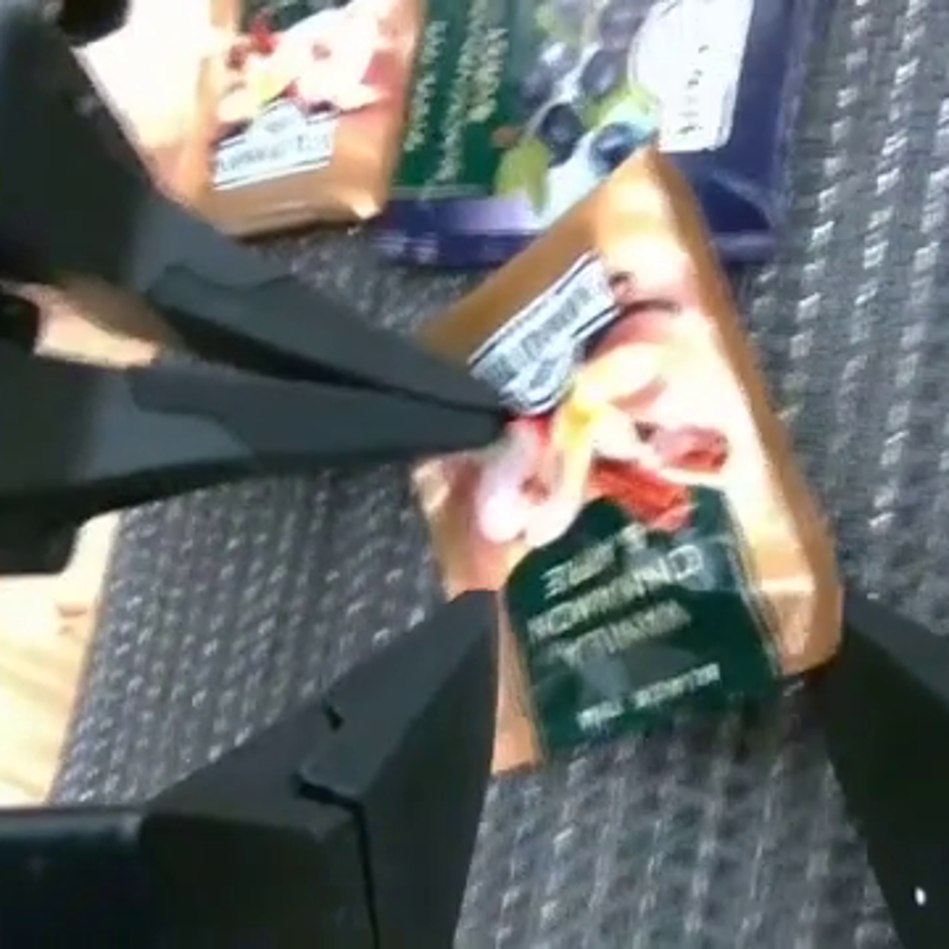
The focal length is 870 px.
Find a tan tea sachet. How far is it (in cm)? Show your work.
Position in the image: (633, 517)
Opposite edges: (539, 240), (677, 707)
Size in pixels = √((677 − 539)² + (707 − 240)²) = 487 px
Physical size ≈ 7.1 cm
Distance from the camera = focal length × physical size ÷ size in pixels = 870 × 7.1 ÷ 487 = 12.7 cm
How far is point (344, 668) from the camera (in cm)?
14.8
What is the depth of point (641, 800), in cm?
11.7
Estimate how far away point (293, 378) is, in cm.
12.5
